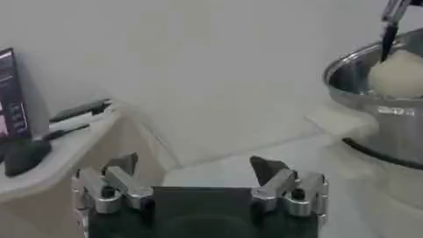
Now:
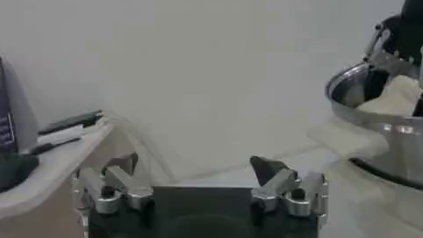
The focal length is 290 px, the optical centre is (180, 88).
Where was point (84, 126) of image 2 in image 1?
[93, 114]
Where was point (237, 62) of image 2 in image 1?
[241, 50]
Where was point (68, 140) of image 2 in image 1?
[79, 126]
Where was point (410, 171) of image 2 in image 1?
[401, 150]
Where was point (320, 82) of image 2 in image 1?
[324, 68]
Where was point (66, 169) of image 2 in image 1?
[76, 153]
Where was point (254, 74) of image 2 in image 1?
[257, 61]
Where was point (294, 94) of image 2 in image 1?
[297, 81]
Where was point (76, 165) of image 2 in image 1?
[86, 151]
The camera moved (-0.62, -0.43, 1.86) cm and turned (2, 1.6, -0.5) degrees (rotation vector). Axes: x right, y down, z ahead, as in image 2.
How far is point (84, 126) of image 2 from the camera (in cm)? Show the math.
In image 1: (93, 114)
Lens distortion: small
Corrected for the turn = (93, 114) rotated by (-2, -1.6, 0.5) degrees = (83, 124)
Disparity in y = 124 - 126 = -2 px, too small to triangulate
Depth ≈ 68.5 cm
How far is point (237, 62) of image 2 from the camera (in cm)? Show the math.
In image 1: (241, 50)
Lens distortion: small
Corrected for the turn = (241, 50) rotated by (-2, -1.6, 0.5) degrees = (233, 61)
Disparity in x = 233 - 237 = -4 px, too small to triangulate
Depth ≈ 68.2 cm
